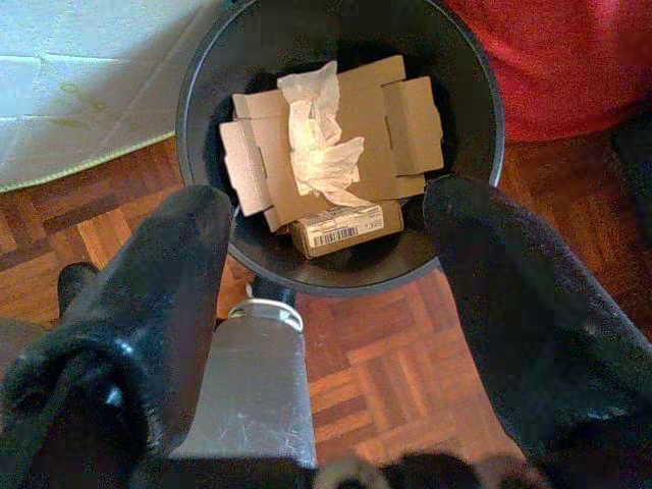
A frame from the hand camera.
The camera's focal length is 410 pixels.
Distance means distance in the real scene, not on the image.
Question: The point at <142, 230> is how far from the point at <397, 99>?
Answer: 42.6 cm

Question: Say the depth of the point at <162, 133>.
Answer: 61.6 cm

Question: The point at <387, 148> — depth?
Answer: 48.6 cm

Question: Could you check which is nearer to the camera, the point at <215, 200> or the point at <397, 99>?
Answer: the point at <215, 200>

Question: How far does the point at <86, 195> lie from the point of view of this shot?
Answer: 63.9 cm

Question: How much is the distance from the point at <86, 195> to the point at <569, 406>?
Answer: 71.6 cm

